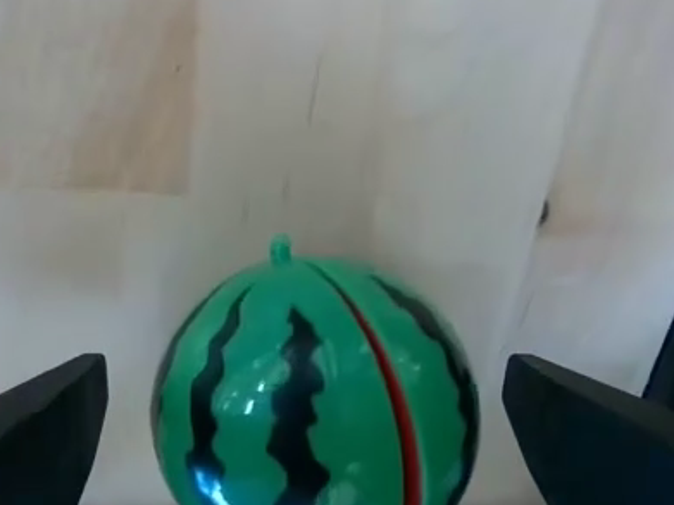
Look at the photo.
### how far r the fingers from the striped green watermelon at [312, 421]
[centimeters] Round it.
2

